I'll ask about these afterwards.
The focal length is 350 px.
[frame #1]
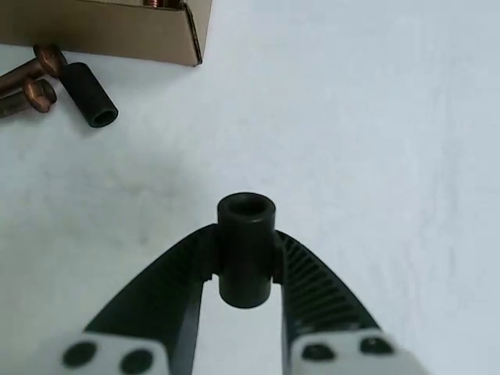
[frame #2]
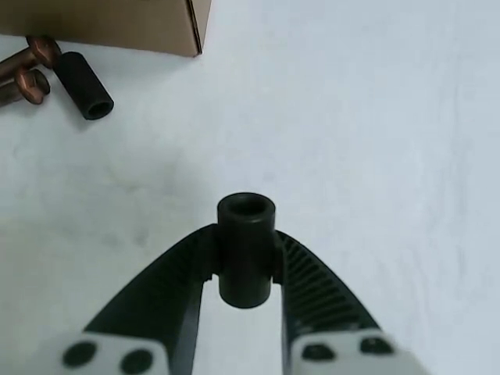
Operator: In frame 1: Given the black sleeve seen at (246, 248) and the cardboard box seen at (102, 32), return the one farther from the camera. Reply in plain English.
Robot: The cardboard box is deeper.
